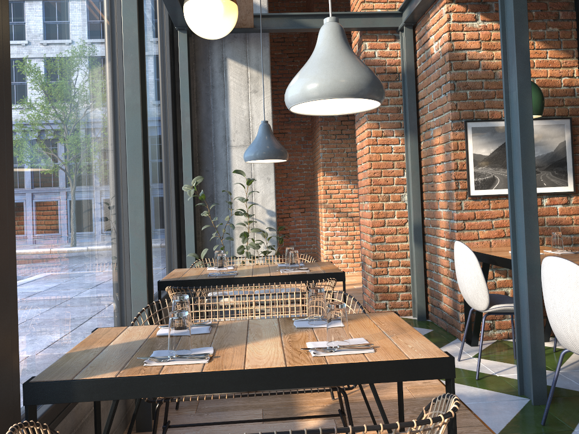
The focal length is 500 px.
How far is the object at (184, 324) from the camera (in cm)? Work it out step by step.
Edge pixels: (187, 310), (168, 356)
Physical size ≈ 16.1 cm
Apparent size = √((187 - 168)² + (356 - 310)²) = 50 px
Distance = focal length × physical size / apparent size = 500 × 16.1 / 50 = 161.0 cm
